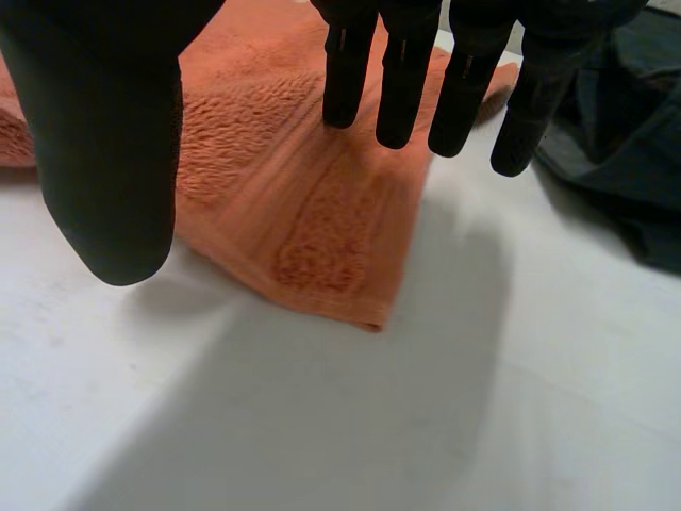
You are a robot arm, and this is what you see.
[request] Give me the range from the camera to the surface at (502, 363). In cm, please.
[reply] 12.9
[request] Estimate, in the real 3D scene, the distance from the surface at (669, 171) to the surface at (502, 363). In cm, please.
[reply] 11.0
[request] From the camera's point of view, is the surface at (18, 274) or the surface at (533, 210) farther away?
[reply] surface at (533, 210)
